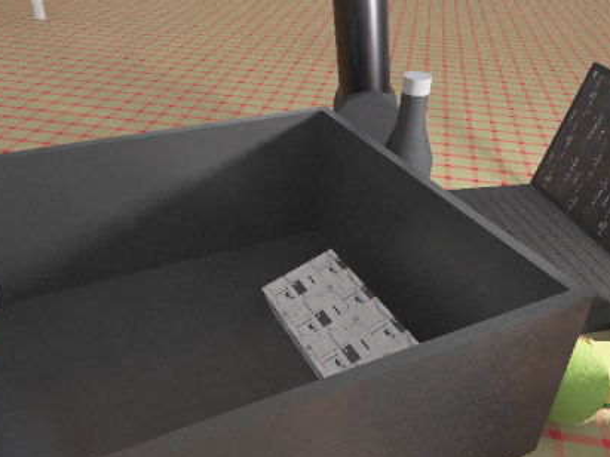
In camera coordinates, point column 609, row 313 has a depth of sixty-four centimetres.
Judging by eye, point column 405, row 371 is thirty-five centimetres from the camera.
Judging by eye, point column 134, row 163 is sixty-two centimetres from the camera.
The straight-line distance between point column 591, row 431 and point column 290, row 436 is thirty-three centimetres.
From the lens, point column 12, row 83 is about one hundred twenty-four centimetres away.
Looking at point column 545, row 178 and point column 591, row 431, the camera sits closer to point column 591, row 431.
Point column 290, row 436 appears at a camera distance of thirty-three centimetres.
